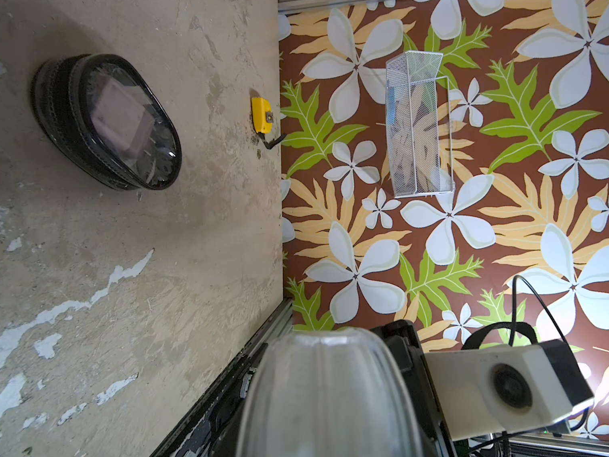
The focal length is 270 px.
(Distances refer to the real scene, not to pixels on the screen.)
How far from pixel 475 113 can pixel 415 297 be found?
445mm

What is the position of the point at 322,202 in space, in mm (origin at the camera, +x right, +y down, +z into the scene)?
(52, -65, 733)

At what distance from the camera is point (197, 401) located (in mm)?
366

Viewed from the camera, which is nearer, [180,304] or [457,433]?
[457,433]

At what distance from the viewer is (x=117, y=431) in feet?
0.829

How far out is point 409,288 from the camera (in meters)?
0.686

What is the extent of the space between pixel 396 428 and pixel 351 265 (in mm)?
664

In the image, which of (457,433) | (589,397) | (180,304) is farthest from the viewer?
(180,304)

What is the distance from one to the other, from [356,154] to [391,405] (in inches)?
26.52

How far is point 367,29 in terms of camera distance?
67.0 centimetres

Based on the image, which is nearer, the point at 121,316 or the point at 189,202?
the point at 121,316

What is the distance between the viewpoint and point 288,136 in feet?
2.436

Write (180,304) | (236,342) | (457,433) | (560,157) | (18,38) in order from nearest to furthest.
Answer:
(457,433) → (18,38) → (180,304) → (236,342) → (560,157)

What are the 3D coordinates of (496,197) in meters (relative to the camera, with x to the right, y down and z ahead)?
(0.460, -0.068, 0.617)

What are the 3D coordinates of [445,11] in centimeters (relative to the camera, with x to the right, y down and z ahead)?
(33.7, -48.2, 62.3)

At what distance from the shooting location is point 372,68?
2.207 ft

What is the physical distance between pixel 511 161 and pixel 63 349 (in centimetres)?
80.6

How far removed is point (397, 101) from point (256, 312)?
20.38 inches

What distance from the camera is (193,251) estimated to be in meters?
0.353

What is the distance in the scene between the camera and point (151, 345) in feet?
0.948

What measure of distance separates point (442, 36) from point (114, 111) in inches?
28.35

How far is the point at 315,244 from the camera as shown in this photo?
0.747 m

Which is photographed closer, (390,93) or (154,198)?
(154,198)
